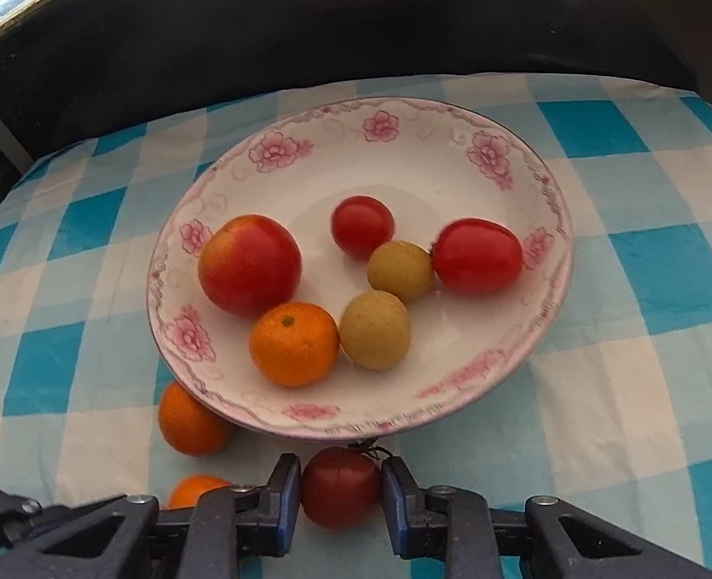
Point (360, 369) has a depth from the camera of 0.179 m.
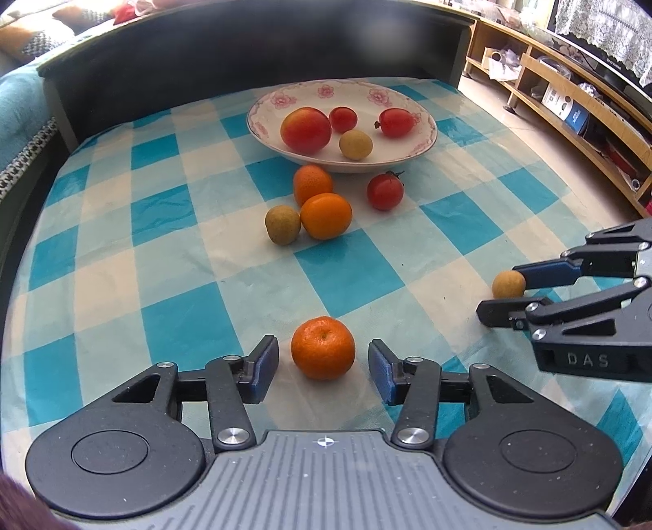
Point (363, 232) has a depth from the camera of 0.221 m.
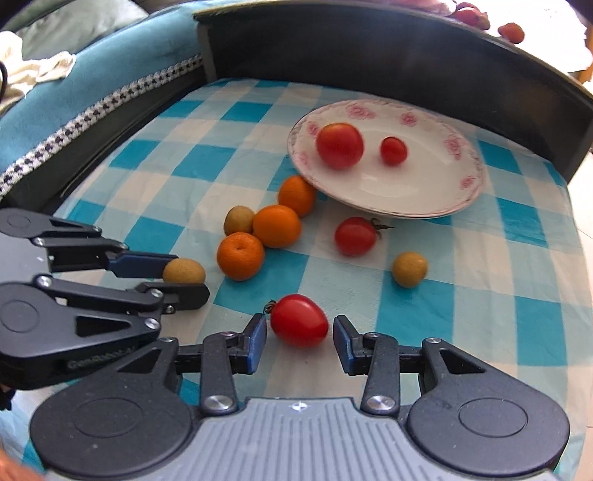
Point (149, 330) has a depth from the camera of 0.106 m.
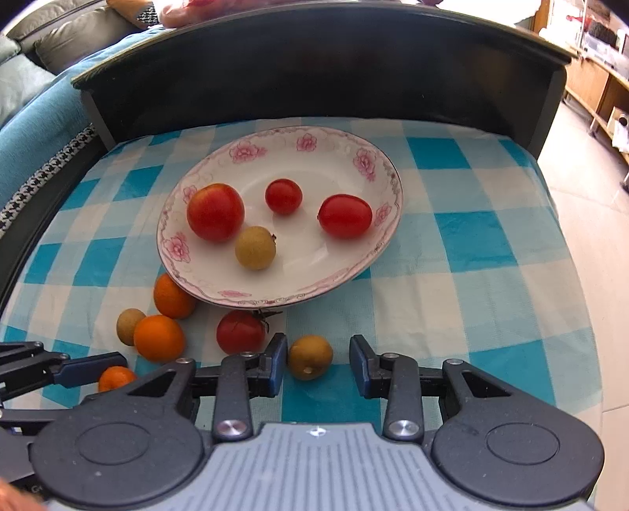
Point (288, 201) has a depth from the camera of 0.209 m.
